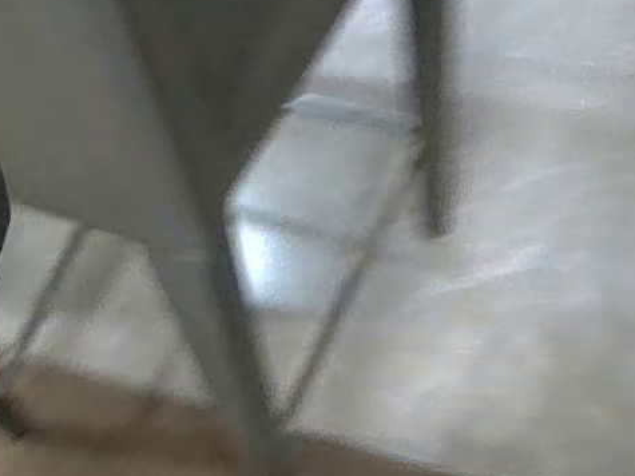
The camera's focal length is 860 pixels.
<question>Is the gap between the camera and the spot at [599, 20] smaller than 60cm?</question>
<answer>no</answer>
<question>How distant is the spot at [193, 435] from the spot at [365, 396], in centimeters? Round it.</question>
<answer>About 19cm apart.</answer>
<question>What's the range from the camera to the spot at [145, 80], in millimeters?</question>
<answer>Looks like 349mm.</answer>
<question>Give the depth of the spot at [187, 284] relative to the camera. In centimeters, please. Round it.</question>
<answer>The spot at [187, 284] sits about 47cm away.</answer>
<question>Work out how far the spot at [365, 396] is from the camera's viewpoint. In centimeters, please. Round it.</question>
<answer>It's about 95cm away.</answer>
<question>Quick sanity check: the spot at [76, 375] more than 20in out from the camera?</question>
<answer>yes</answer>
